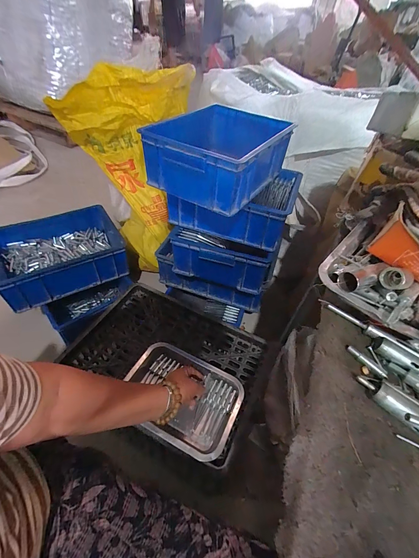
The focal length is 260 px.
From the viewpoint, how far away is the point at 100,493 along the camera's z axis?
351 millimetres

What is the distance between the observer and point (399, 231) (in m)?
0.355

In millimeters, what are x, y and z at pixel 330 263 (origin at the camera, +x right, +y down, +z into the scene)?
(183, -24, 398)

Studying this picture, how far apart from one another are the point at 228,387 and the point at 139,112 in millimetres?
877

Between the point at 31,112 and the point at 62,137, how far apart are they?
1.056 feet

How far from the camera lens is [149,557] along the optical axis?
30.8 cm

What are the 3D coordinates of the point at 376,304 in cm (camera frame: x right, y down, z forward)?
(23.1, 3.6, 36.2)

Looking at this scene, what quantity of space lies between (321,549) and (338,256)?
0.341 m

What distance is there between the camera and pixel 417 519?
0.242 meters

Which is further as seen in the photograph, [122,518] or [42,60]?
[42,60]

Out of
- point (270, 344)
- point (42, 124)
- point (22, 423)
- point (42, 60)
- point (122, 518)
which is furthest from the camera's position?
point (42, 124)

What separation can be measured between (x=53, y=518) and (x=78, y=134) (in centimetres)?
92.9

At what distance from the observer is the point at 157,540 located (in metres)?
0.321

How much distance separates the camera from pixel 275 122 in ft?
2.261

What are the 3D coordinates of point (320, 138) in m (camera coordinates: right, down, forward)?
(0.349, -0.443, 0.827)

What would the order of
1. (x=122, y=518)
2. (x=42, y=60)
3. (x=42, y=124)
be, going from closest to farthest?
1. (x=122, y=518)
2. (x=42, y=60)
3. (x=42, y=124)

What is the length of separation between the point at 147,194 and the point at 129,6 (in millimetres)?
1351

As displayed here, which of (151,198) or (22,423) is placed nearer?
(22,423)

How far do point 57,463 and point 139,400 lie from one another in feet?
0.427

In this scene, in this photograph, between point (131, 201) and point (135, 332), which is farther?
point (131, 201)

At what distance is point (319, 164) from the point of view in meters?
0.872

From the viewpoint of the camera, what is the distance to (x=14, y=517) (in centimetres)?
28.6

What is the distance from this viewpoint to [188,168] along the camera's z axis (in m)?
0.566
